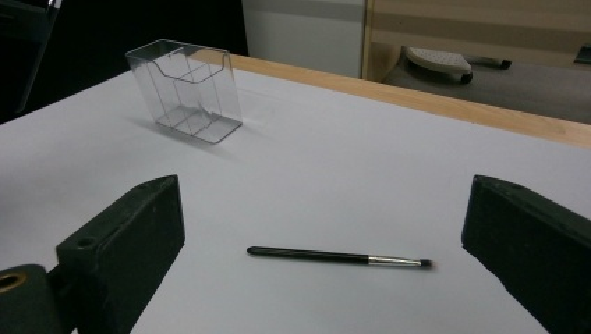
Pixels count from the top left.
Q: If I drew a straight line from the surface at 16,188 to the surface at 434,205, how long would it be, in centimeters?
A: 45.7
Q: Any idea how far the surface at 296,21 is from the surface at 576,35, in centimeters?
A: 110.8
Q: How far does the surface at 574,98 lie from the point of view of this shot, in centimeters?
A: 149.2
Q: whether the surface at 16,188 is farther from the viewer than the surface at 576,35
A: No
Q: Give me the range from the camera to the surface at 296,21. Answer in centimeters.
A: 151.4
Q: Give me the range from the camera to the surface at 17,31. Answer in centimeters.
A: 23.4
